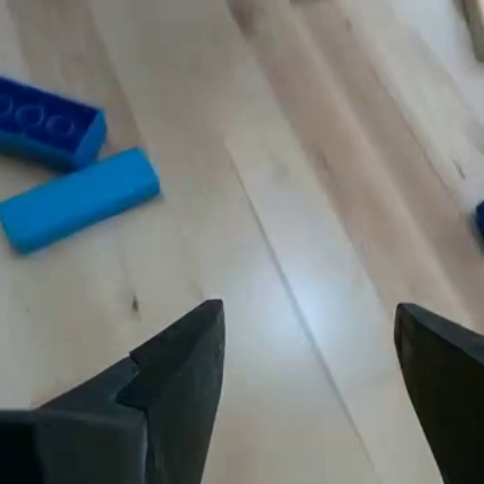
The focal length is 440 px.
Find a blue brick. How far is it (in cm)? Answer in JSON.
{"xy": [23, 121], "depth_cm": 21.8}
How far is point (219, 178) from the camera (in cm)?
24.8
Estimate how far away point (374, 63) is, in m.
0.301
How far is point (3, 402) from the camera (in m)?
0.190
